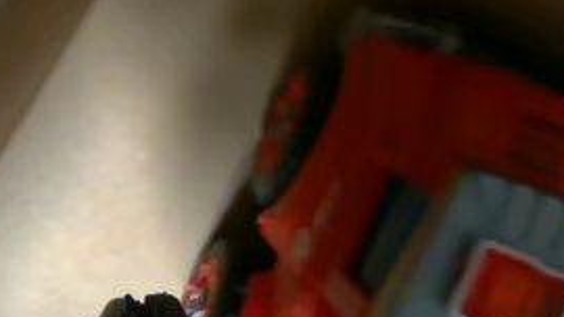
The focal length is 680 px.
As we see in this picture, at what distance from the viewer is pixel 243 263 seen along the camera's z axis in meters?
0.15

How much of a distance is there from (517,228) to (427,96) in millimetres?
27

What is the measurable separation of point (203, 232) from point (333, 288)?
51mm

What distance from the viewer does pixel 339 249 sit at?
0.12m

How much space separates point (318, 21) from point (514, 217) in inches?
2.61

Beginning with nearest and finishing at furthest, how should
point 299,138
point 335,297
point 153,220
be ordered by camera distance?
point 335,297
point 299,138
point 153,220

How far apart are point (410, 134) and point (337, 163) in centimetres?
1.3

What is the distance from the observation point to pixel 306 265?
119 mm

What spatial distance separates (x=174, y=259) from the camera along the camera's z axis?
16.0 cm

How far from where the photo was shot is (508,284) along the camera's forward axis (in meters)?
0.10

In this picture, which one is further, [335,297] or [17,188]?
[17,188]

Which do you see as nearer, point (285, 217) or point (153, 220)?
point (285, 217)

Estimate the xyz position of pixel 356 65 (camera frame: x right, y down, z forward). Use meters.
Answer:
(0.013, -0.017, 0.127)

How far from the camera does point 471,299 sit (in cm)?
10.5

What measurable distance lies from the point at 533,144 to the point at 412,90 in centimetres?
2.0

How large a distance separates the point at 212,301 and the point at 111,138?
1.67 inches

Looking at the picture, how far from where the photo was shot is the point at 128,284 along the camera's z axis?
0.16 m

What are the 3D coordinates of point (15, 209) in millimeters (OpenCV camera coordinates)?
(-61, 12, 150)

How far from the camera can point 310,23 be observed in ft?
0.50

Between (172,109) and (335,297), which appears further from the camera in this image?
(172,109)

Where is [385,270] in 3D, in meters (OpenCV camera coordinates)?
(0.015, 0.017, 0.111)

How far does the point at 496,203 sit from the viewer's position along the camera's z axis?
10.5cm

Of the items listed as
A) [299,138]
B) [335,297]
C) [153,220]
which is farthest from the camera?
[153,220]
